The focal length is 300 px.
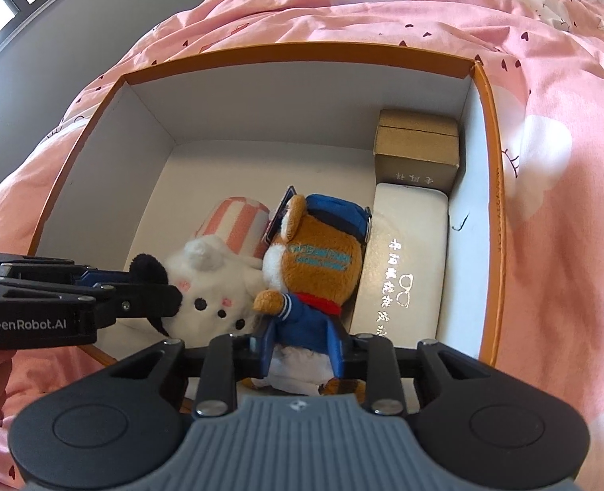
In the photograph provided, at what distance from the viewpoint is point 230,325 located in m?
0.17

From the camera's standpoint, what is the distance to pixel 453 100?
6.63 inches

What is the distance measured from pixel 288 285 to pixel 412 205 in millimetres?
107

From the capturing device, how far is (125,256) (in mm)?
270

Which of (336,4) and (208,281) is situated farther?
(336,4)

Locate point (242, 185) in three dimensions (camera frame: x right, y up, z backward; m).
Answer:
(-0.056, 0.056, -0.270)

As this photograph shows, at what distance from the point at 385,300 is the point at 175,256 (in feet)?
0.45

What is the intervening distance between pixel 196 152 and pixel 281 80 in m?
0.14

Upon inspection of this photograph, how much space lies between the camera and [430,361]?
0.244ft

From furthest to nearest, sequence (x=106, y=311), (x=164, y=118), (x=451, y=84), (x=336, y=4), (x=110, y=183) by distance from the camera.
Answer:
1. (x=336, y=4)
2. (x=164, y=118)
3. (x=110, y=183)
4. (x=451, y=84)
5. (x=106, y=311)

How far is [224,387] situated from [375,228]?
158 mm

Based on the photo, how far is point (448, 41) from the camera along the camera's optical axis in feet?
0.71

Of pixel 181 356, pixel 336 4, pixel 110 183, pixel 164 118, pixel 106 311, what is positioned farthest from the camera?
pixel 336 4

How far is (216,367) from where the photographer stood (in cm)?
7.3

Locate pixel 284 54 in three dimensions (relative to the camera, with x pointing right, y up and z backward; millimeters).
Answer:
(-12, 132, -175)

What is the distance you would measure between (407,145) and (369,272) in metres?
0.09

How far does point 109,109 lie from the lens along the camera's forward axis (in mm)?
209

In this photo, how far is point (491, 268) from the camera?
10.7 centimetres

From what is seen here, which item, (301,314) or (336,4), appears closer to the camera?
(301,314)

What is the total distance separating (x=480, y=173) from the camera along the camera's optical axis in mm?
137

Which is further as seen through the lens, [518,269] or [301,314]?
[518,269]

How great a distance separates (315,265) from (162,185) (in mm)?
219

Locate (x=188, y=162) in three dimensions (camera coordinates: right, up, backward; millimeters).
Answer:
(-122, 89, -295)
